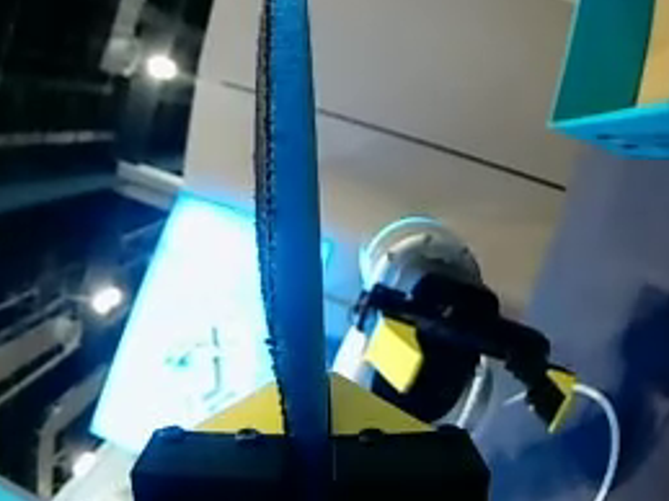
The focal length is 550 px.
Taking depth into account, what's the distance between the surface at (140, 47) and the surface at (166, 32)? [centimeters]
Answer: 42.3 centimeters.
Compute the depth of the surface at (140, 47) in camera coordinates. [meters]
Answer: 5.755 meters.
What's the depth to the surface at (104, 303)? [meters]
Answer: 6.545 meters.
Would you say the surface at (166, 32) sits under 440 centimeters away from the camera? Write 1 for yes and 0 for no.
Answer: 0
